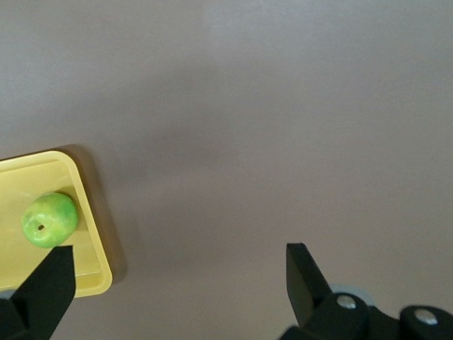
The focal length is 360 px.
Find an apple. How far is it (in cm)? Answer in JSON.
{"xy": [49, 220], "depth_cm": 54.6}
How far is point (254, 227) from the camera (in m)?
0.591
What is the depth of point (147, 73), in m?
0.549
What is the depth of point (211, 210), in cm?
59.2
